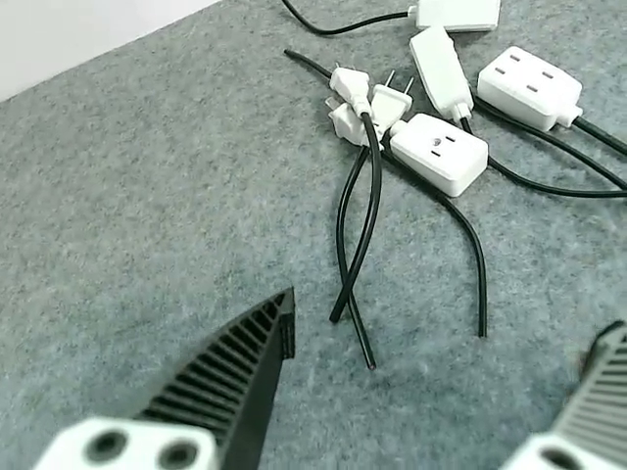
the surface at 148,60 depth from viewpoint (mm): 341
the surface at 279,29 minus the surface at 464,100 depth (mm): 76
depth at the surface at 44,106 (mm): 356
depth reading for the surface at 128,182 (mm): 295
